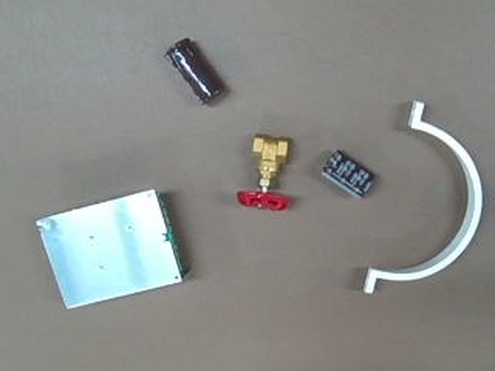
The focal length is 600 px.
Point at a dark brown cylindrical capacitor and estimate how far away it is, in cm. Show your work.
Position in the image: (186, 56)
Endpoints: (175, 43), (216, 96)
Apparent size = sqrt((216 - 175)**2 + (96 - 43)**2) = 67 px
Actual size ~ 6.3 cm
Depth = focal length * actual size / apparent size = 600 * 6.3 / 67 = 56.4 cm
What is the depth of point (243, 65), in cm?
60.1
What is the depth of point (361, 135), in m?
0.608
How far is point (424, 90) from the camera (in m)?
0.595
